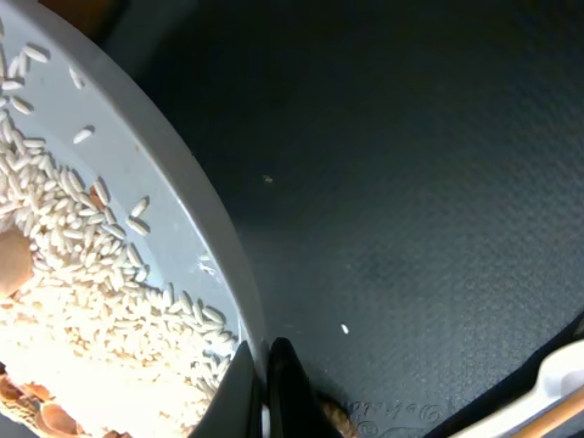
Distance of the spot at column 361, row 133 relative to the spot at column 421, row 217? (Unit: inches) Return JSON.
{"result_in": 2.1}
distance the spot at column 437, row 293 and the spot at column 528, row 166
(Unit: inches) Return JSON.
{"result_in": 3.1}
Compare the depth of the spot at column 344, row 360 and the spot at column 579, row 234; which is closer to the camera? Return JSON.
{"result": "spot at column 579, row 234"}
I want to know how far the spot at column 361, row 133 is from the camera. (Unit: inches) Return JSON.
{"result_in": 7.5}
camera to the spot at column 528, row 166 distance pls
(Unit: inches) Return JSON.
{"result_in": 7.4}
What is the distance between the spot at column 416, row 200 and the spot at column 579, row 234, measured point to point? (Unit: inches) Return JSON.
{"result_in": 3.1}
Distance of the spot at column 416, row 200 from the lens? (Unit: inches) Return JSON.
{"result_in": 7.9}
